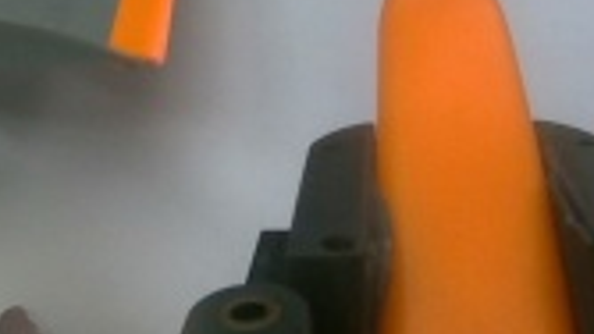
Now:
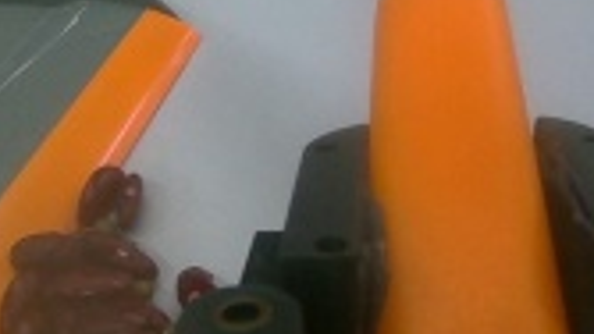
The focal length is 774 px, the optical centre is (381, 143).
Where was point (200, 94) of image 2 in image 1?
[160, 241]
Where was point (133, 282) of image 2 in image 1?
out of view
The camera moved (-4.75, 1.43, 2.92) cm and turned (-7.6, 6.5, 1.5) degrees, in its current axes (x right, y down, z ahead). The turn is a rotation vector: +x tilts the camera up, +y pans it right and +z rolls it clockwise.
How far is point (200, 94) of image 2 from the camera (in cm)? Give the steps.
Match in image 1: (160, 241)
Lens distortion: small
With the camera's turn undone = (160, 241) rotated by (7.6, -6.5, -1.5) degrees = (65, 147)
Parallax in x = 65 - 200 = -135 px
Pixels from centre = 65 - 381 = -316 px
Depth = (focal length * move right - pixels from centre * move ahead) / parallax = (774 * (-4.75) - (-316) * 2.92) / (-135) = (-3676.5 - (-922.72)) / (-135) = -2753.78 / (-135) = 20.4 cm
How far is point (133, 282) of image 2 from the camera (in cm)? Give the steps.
Match in image 1: out of view, so can't triangulate
Estimated depth ~ 15.8 cm
